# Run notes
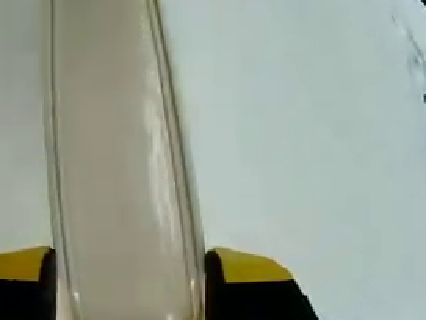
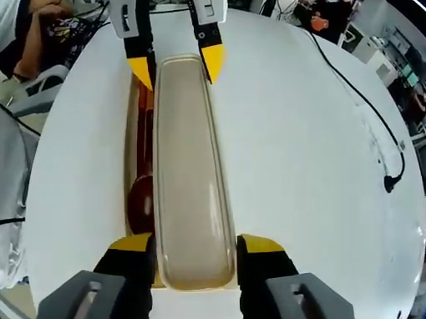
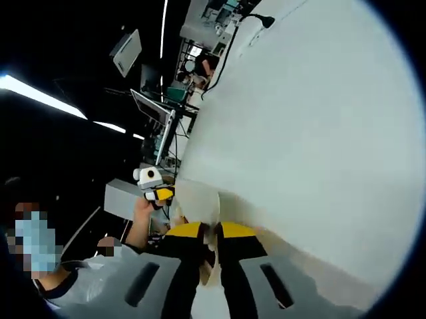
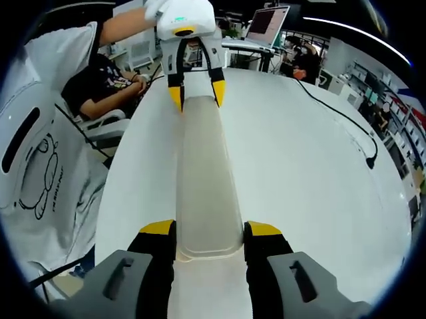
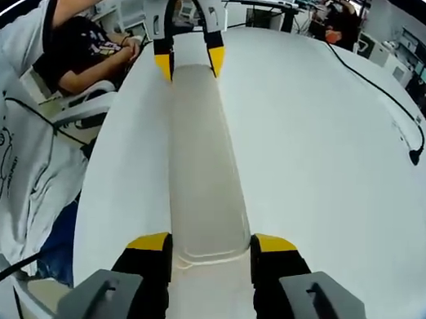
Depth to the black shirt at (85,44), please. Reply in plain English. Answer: It's roughly 0.446 m from the lens.
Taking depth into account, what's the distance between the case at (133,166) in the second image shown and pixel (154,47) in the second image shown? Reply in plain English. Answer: They're about 0.211 m apart.
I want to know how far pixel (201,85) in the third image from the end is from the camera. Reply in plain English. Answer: Approximately 2.201 m.
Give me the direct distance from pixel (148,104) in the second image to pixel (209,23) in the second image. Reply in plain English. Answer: Close to 0.110 m.
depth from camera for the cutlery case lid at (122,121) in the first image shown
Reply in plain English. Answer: Roughly 0.129 m.
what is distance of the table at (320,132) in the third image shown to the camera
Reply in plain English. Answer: Around 0.076 m.
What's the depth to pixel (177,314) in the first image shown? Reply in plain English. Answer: That's 0.121 m.
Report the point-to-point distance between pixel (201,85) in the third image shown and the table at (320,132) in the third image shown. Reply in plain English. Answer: Around 2.487 m.
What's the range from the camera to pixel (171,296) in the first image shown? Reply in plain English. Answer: About 0.122 m from the camera.
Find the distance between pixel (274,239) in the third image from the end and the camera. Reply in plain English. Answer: Pixel (274,239) in the third image from the end sits about 0.084 m away.
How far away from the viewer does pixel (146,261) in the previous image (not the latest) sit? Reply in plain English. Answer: Approximately 0.052 m.
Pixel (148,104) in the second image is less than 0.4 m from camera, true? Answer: Yes.
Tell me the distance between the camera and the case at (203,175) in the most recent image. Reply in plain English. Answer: The camera is 0.124 m from the case at (203,175) in the most recent image.
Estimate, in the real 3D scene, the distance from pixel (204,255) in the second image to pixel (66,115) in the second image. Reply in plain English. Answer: Just about 0.231 m.
